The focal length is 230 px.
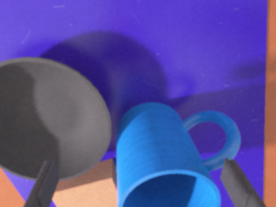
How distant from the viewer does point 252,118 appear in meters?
0.263

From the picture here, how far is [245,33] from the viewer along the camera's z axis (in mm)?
224

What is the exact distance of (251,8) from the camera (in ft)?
0.709

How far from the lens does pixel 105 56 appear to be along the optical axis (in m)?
0.221

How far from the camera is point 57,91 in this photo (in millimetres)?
226

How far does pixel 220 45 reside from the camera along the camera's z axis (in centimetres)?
22.7

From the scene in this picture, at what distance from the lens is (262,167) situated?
0.295 m

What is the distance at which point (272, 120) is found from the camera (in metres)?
0.269

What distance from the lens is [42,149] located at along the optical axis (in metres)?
0.242
